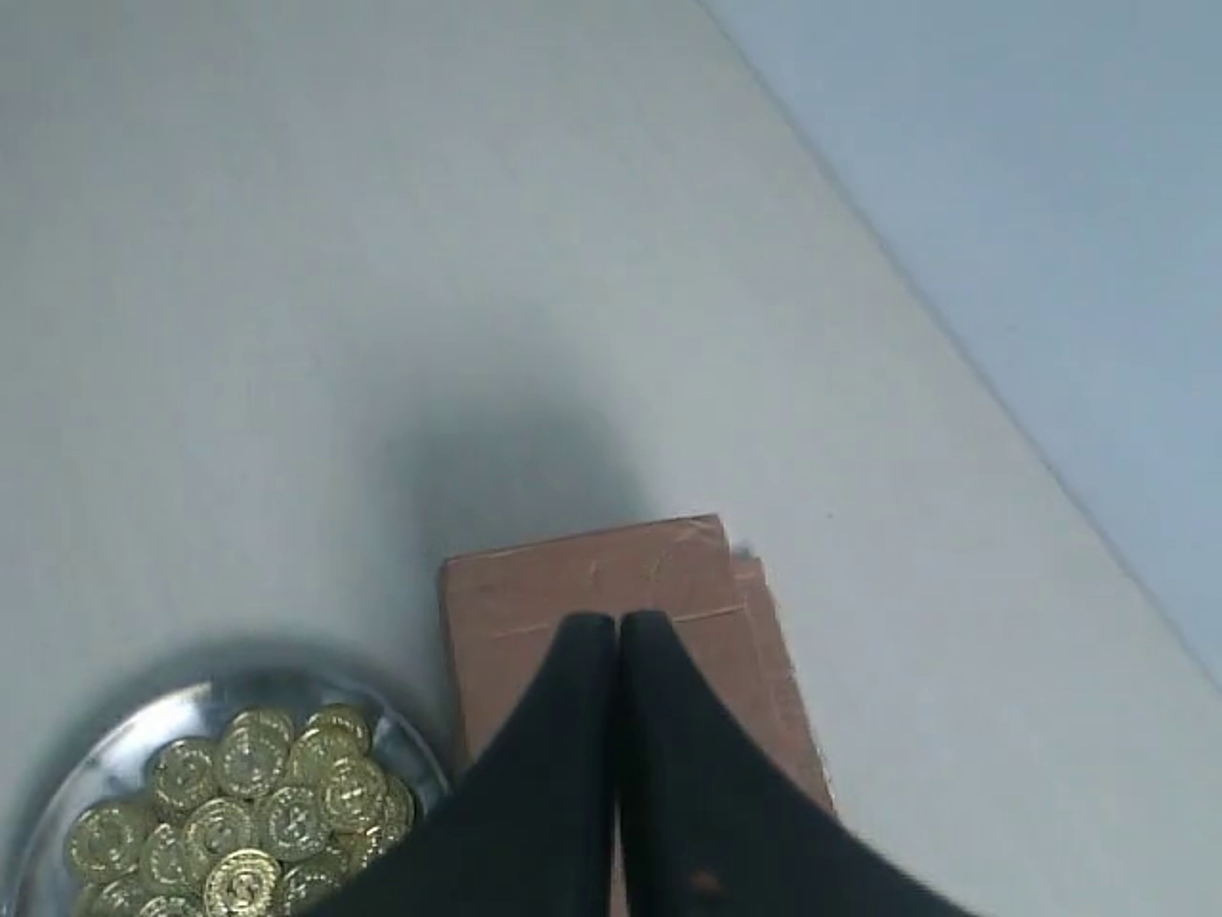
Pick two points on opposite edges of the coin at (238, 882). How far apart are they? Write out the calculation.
Physical span ≈ 3.0 cm
Endpoints: (205, 882), (273, 882)
Apparent span = 273 − 205 = 68 px
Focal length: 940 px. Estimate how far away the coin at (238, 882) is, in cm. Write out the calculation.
Depth = focal length × physical span / apparent span = 940 × 3.0 / 68 = 41.5 cm
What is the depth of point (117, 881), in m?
0.43
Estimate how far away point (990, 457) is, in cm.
59.0
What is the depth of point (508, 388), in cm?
57.4
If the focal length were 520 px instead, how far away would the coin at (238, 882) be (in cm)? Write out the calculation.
Depth = focal length × physical span / apparent span = 520 × 3.0 / 68 = 22.9 cm
